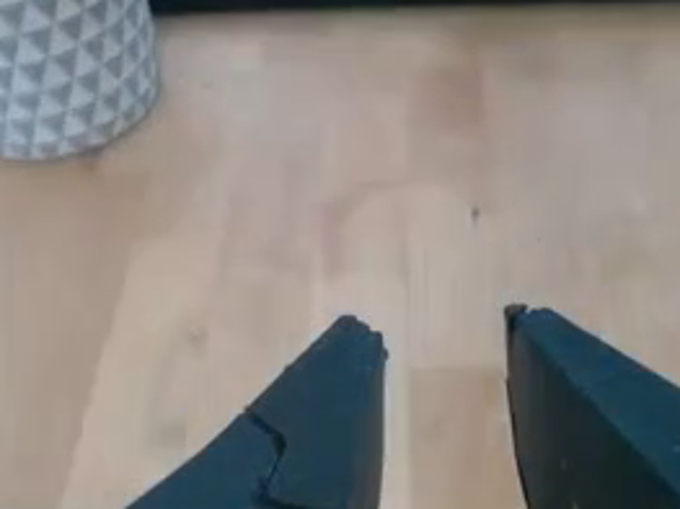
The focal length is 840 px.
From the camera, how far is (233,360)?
1.270 ft

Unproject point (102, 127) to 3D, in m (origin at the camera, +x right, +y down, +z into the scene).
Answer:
(-0.136, -0.073, 0.477)

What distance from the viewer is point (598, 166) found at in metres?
0.450

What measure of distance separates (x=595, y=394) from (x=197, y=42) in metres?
0.513

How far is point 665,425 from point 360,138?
1.366ft

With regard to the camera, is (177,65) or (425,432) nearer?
(425,432)

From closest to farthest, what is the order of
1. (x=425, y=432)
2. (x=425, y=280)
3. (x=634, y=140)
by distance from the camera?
(x=425, y=432) < (x=425, y=280) < (x=634, y=140)

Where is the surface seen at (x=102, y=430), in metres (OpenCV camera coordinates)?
(-0.102, 0.075, 0.368)

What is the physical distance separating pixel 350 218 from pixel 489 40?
0.580 feet

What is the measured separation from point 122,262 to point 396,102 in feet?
0.611

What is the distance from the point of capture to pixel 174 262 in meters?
0.427

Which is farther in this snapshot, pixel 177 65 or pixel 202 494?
pixel 177 65

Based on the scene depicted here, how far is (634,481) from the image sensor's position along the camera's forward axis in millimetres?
67

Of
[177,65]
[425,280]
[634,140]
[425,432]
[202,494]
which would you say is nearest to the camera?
[202,494]

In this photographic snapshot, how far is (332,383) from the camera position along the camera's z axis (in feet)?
0.268

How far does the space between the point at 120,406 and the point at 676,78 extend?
0.366 meters

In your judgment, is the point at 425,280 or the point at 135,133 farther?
the point at 135,133

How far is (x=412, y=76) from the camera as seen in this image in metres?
0.512

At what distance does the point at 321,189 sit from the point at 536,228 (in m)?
0.115

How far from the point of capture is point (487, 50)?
0.525 m

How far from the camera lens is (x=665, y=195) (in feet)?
1.422

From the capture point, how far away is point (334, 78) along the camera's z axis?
51.5 centimetres

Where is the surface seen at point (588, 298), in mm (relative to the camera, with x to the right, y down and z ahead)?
(117, 20, 394)
